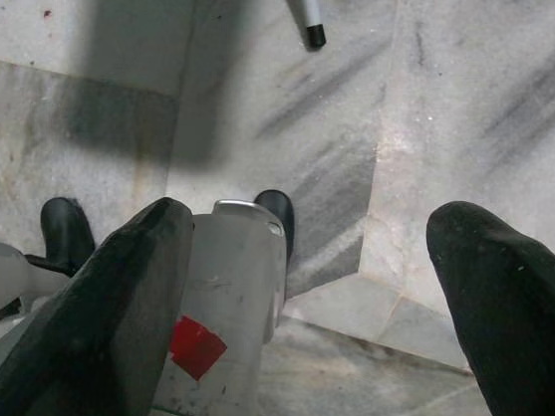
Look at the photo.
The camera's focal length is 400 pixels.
<question>what is distance of point (120,44) to the camera
(Unit: inches) Digits only.</question>
<answer>24.5</answer>
<question>Please determine how far apart point (120,44) and point (488,267) are. (Unit: inches) Digits only.</question>
<answer>26.6</answer>
<question>How far from the camera would you say point (111,16) is in inches? Digits only.</question>
<answer>24.3</answer>
<question>From this vantage point, how far off is point (418,101) in inches? Digits only.</question>
<answer>24.6</answer>
